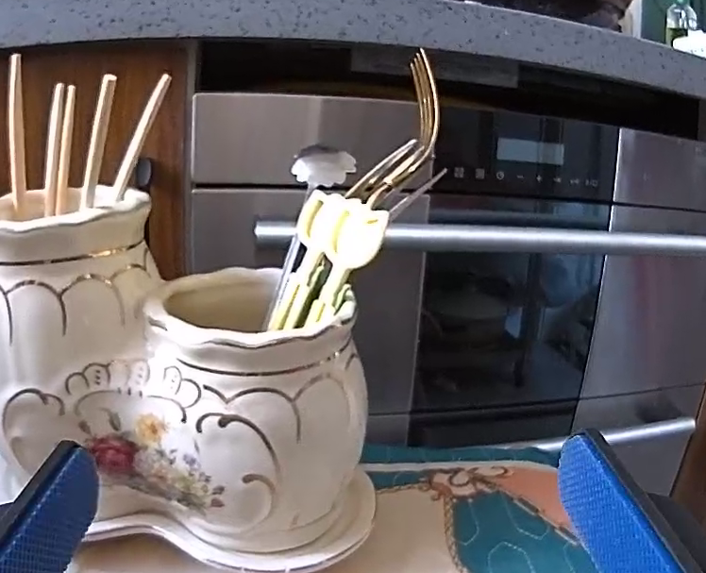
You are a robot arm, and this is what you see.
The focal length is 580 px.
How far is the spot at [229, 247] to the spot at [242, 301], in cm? about 23.2 centimetres
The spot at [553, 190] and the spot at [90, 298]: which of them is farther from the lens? the spot at [553, 190]
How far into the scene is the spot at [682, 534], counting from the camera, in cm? about 7.2 centimetres
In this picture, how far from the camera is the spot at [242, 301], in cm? about 24.5 centimetres
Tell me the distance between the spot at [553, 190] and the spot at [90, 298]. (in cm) about 43.2 centimetres
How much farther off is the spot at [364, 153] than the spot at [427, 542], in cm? about 21.6 centimetres
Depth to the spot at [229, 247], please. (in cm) about 46.7 centimetres
